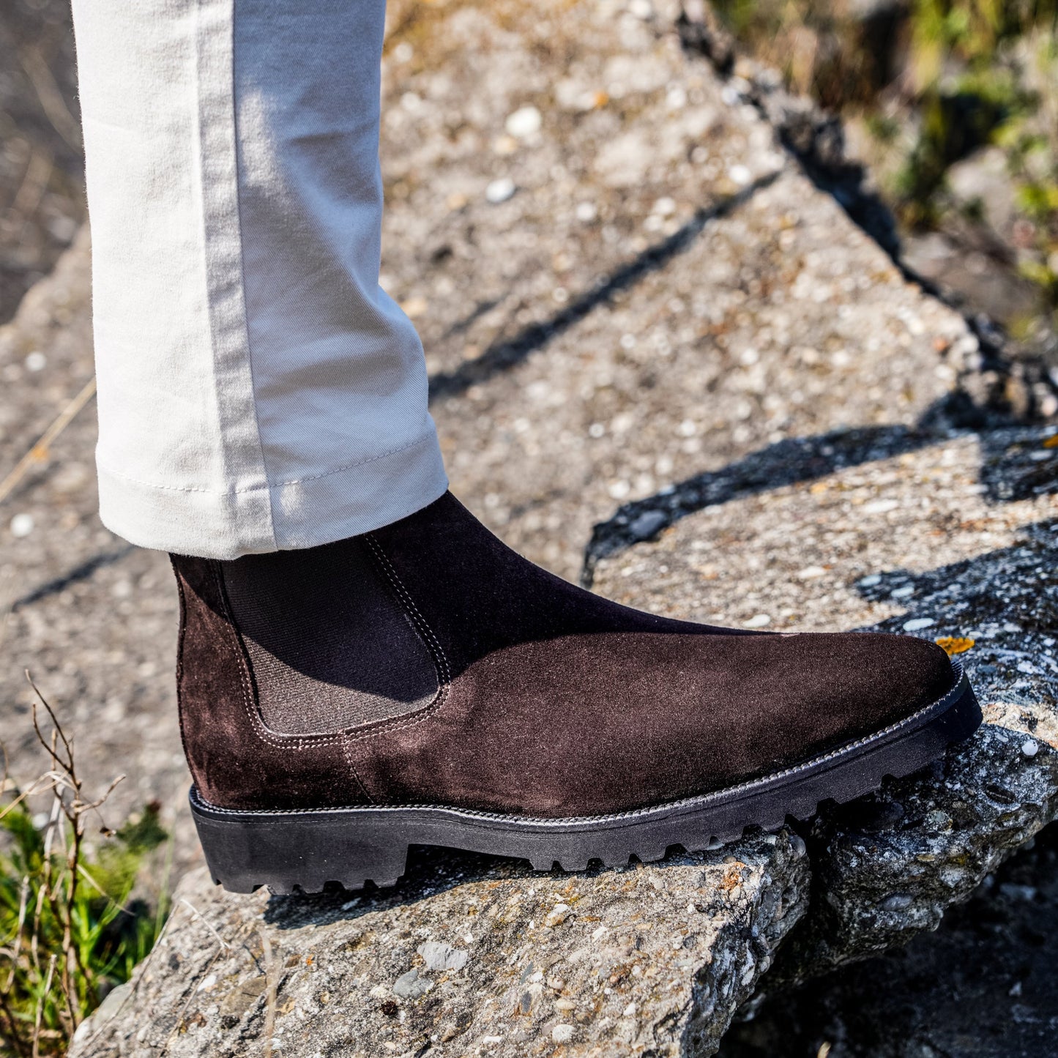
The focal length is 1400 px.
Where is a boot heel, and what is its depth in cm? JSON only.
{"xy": [296, 848], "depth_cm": 54.9}
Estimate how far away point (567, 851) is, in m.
0.53
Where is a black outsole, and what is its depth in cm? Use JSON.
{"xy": [561, 843], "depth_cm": 53.0}
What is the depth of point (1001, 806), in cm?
54.1
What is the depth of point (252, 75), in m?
0.45
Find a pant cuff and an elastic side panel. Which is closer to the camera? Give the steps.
Pant cuff: at (273, 507), depth ≈ 48.4 cm
Elastic side panel: at (326, 639), depth ≈ 54.1 cm
Compare the depths: 48.4 < 54.1
Closer: pant cuff
